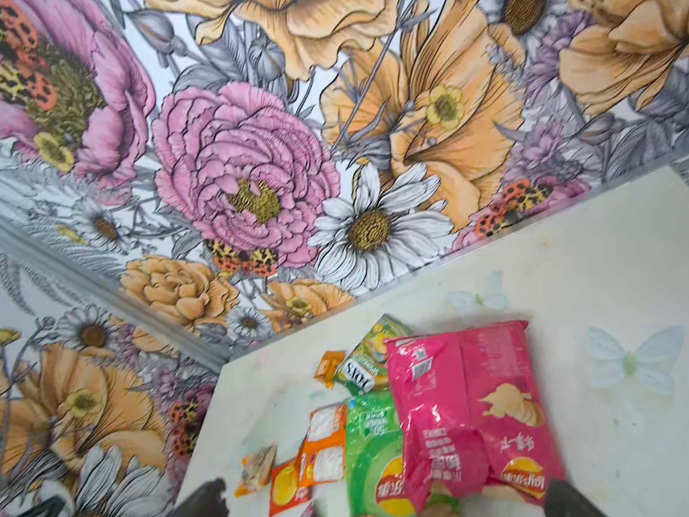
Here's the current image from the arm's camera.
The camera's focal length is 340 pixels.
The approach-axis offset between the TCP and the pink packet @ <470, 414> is 9.9 in.
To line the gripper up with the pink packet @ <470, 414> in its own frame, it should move 4.3 in right and 8.3 in down.
